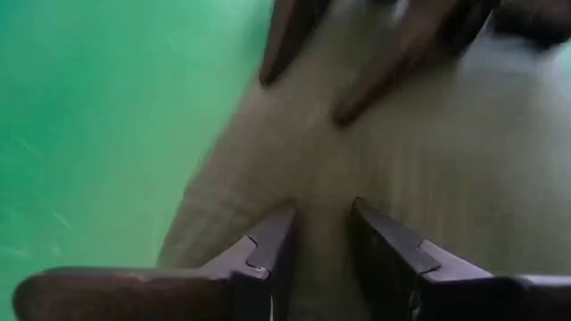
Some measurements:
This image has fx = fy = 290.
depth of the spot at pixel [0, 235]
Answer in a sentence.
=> The camera's distance to the spot at pixel [0, 235] comes out to 11.6 cm.
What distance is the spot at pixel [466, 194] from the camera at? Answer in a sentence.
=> The camera sees the spot at pixel [466, 194] at a depth of 12.3 cm.
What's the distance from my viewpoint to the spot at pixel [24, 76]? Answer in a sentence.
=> The distance between the lens and the spot at pixel [24, 76] is 15.3 cm.
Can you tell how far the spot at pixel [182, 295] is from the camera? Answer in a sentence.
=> From the look of it, the spot at pixel [182, 295] is 3.5 cm from the camera.
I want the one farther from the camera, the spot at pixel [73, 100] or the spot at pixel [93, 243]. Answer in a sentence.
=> Between the spot at pixel [73, 100] and the spot at pixel [93, 243], the object deeper in the scene is the spot at pixel [73, 100].
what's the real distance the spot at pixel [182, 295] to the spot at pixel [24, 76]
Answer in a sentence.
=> The spot at pixel [182, 295] and the spot at pixel [24, 76] sit about 18.5 cm from each other.
